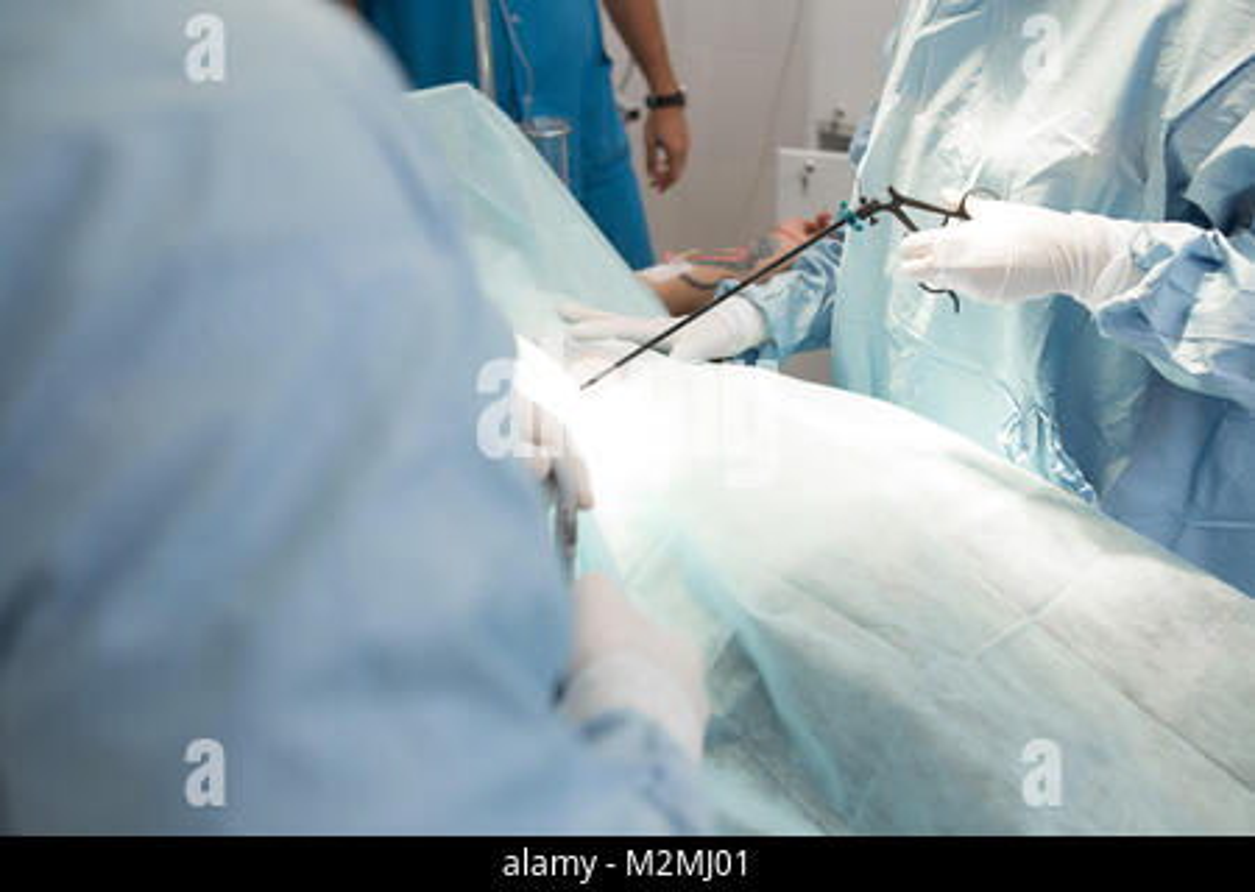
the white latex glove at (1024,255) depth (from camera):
74 cm
